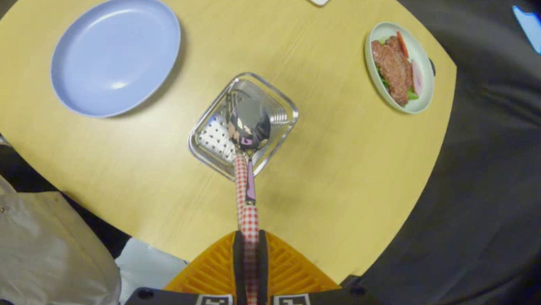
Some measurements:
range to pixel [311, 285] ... 8.1 centimetres
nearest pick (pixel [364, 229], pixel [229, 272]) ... Pixel [229, 272]
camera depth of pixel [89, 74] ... 22.4 centimetres
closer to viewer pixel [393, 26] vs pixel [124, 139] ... Pixel [124, 139]
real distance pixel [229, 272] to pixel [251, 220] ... 5.4 centimetres
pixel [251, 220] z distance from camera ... 14.5 centimetres
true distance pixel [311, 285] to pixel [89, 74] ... 37.0 centimetres
